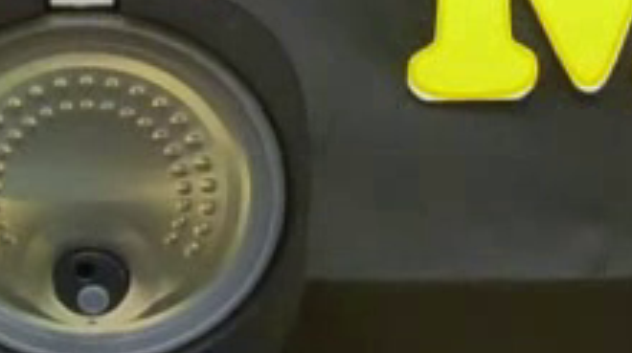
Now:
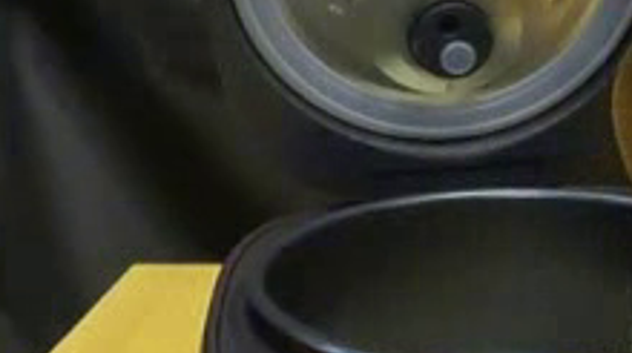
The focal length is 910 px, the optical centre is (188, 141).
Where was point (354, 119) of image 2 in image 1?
[2, 341]
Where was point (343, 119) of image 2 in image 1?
out of view
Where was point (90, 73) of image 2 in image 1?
out of view
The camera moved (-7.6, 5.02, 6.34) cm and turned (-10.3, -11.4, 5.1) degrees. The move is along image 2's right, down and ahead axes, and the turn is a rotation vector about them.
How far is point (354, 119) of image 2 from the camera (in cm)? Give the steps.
Same point in image 1: (2, 341)
Lens distortion: too large to triangulate
Depth by eye ≈ 41.6 cm
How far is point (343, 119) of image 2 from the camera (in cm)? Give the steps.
Same point in image 1: out of view, so can't triangulate
Depth by eye ≈ 41.6 cm
